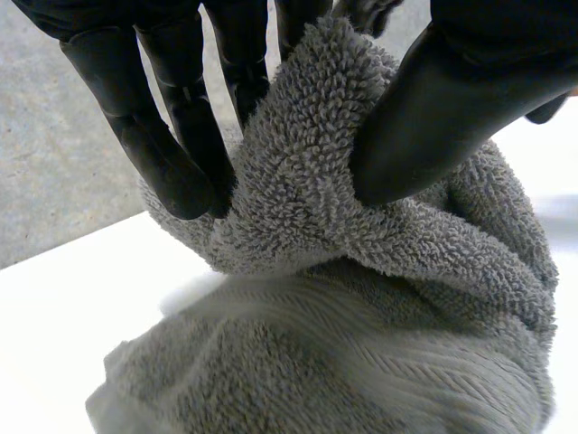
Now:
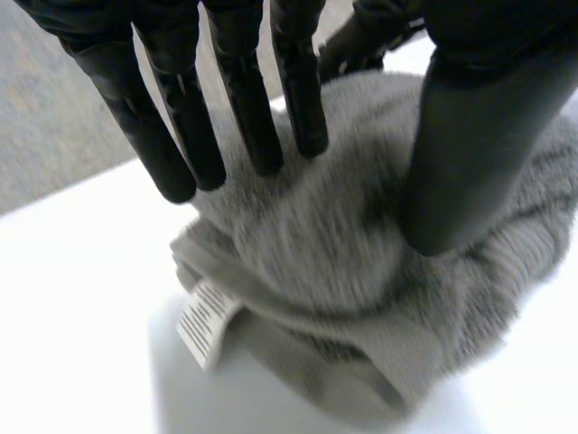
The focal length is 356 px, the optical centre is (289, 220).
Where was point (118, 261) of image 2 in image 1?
out of view
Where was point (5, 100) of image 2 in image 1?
out of view
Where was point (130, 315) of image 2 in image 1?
out of view
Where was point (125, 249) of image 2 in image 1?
out of view
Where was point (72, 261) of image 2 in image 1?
out of view
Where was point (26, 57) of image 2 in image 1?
out of view
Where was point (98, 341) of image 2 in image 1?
out of view
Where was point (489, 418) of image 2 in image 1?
out of view
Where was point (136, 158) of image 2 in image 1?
[40, 254]
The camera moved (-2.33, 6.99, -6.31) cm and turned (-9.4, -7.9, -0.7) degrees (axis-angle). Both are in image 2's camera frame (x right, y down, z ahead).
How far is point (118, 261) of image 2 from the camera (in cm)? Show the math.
Match in image 1: out of view, so can't triangulate
Estimated depth ≈ 41.3 cm
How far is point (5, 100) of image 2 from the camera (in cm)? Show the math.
Match in image 1: out of view, so can't triangulate
Estimated depth ≈ 54.7 cm
